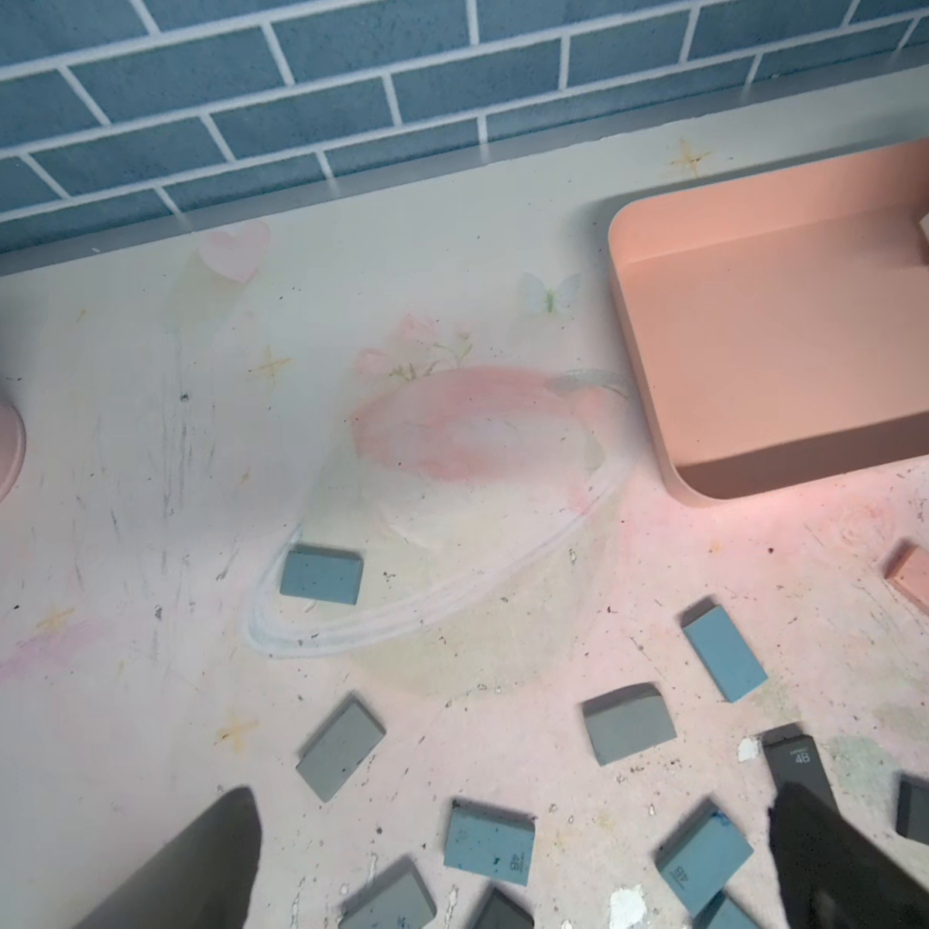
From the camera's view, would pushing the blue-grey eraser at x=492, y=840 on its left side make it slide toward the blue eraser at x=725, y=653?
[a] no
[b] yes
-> b
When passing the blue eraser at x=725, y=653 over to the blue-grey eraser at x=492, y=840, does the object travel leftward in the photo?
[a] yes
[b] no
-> a
